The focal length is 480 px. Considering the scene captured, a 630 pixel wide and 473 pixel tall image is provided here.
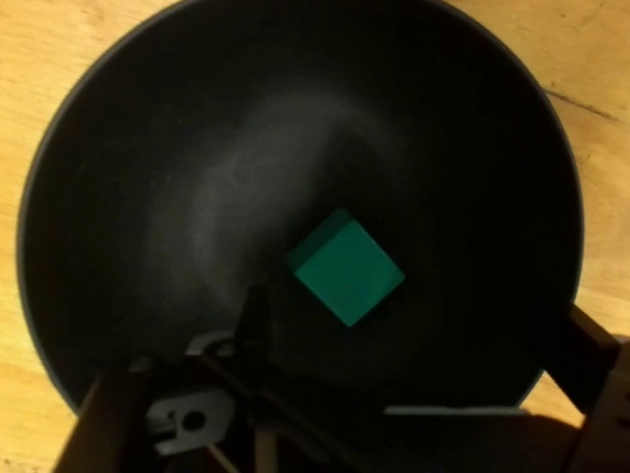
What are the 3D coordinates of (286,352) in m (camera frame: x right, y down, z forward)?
(-0.012, 0.050, 0.207)

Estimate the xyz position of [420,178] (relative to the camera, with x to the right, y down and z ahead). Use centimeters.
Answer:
(4.3, -2.4, 19.7)

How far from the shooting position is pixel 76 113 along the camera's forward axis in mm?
132

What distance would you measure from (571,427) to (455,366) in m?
0.10

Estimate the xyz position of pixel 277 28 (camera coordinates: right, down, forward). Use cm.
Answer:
(-1.1, -6.3, 14.6)

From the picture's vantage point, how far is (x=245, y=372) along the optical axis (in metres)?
0.10

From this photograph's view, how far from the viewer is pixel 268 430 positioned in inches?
3.68

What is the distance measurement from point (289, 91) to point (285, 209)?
0.155 feet

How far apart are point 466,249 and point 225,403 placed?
120 mm

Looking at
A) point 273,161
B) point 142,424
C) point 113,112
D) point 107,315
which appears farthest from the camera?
point 273,161

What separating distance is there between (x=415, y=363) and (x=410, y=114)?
99mm

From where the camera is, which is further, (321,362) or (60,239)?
(321,362)

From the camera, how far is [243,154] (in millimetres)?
193

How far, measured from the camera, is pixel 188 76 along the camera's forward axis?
0.15m

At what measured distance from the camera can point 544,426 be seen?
93 millimetres

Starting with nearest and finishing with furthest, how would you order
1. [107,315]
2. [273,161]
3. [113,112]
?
[113,112], [107,315], [273,161]

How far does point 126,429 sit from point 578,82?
217 mm

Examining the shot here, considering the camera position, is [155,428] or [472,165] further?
[472,165]

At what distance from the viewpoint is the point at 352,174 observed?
0.655ft

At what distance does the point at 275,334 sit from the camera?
207 mm

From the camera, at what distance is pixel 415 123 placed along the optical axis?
18.2cm

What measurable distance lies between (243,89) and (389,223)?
0.265 ft

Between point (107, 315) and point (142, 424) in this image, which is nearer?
point (142, 424)
